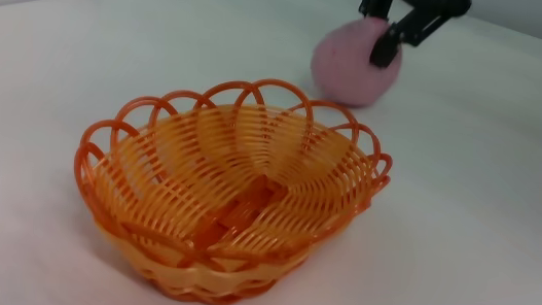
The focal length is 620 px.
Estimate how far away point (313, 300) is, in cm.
26.8
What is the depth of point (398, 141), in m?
0.429
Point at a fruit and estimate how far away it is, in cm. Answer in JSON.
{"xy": [350, 65], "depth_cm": 44.4}
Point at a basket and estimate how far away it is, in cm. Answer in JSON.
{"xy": [230, 198], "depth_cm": 32.0}
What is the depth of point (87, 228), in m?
0.282
